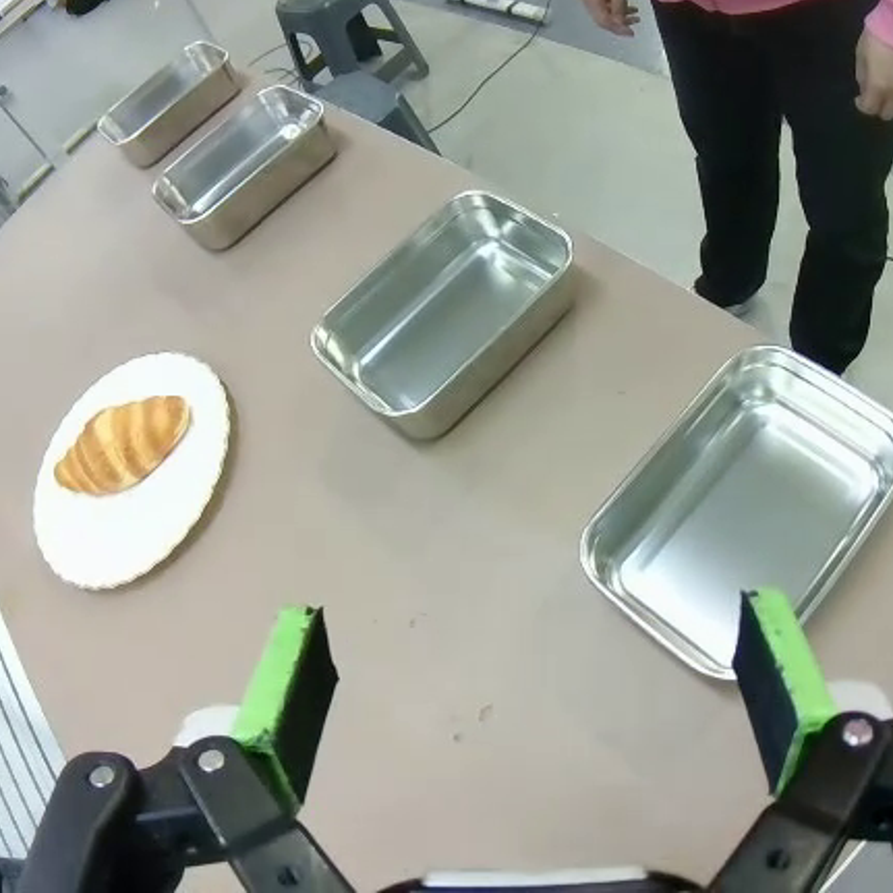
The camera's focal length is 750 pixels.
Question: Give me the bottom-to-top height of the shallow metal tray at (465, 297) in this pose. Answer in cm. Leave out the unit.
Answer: 5.4

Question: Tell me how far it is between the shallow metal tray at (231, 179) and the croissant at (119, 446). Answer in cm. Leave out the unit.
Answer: 34.8

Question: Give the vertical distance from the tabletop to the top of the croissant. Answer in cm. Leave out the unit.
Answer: 4.7

